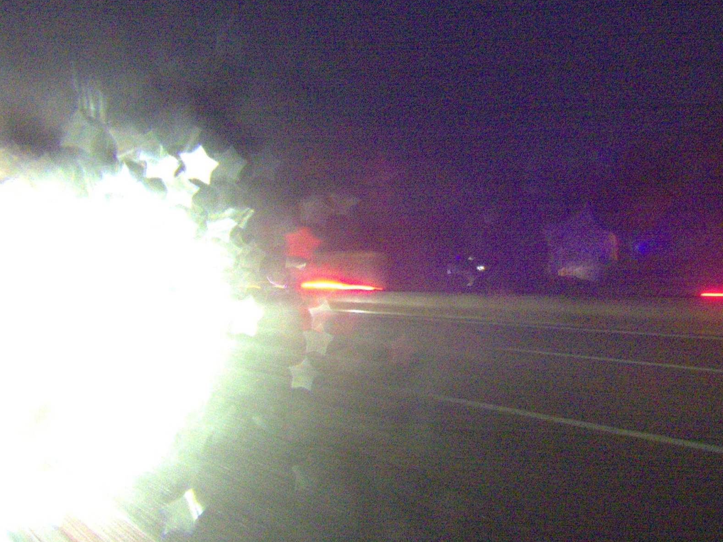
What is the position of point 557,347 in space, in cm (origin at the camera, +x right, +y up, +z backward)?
(357, -136, -858)

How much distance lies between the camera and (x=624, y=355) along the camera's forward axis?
8.12 meters

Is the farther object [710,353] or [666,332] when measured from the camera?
[666,332]

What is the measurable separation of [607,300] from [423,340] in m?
5.51

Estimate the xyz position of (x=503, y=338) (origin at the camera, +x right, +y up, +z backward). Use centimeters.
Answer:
(298, -139, -988)

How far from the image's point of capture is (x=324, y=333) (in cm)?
1128

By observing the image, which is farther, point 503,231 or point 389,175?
point 503,231

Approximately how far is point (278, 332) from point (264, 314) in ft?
18.5

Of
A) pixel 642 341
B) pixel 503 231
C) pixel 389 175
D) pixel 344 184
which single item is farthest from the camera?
pixel 503 231

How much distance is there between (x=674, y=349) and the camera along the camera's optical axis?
8.42 metres

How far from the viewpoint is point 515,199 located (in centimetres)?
4163

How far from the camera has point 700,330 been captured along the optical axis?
10877mm

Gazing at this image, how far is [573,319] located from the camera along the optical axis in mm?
12536

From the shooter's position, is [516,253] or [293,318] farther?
[516,253]

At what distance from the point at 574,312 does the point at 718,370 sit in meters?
5.86

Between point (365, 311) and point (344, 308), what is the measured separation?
1057 millimetres

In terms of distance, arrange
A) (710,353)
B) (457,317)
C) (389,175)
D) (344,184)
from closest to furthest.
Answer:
(344,184) < (389,175) < (710,353) < (457,317)

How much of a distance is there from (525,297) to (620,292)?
338 cm

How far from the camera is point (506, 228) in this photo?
4152 cm

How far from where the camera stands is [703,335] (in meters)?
10.4

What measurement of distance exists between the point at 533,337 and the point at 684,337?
10.6ft

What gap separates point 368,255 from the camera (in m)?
38.1

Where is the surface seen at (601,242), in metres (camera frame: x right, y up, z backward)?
(19.03, 2.22, -37.41)
